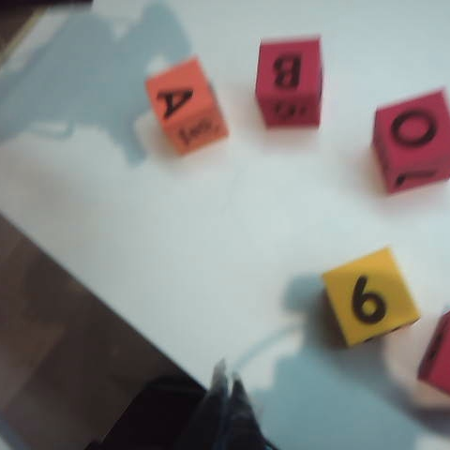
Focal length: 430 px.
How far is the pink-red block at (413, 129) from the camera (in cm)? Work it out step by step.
True size ≈ 6.5 cm
Edge pixels: (405, 101), (429, 182)
Size in pixels = √((429 - 405)² + (182 - 101)²) = 84 px
Depth = focal length × true size / size in pixels = 430 × 6.5 / 84 = 33.3 cm
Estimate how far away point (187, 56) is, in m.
0.44
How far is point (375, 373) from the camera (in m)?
0.32
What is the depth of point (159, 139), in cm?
41.4
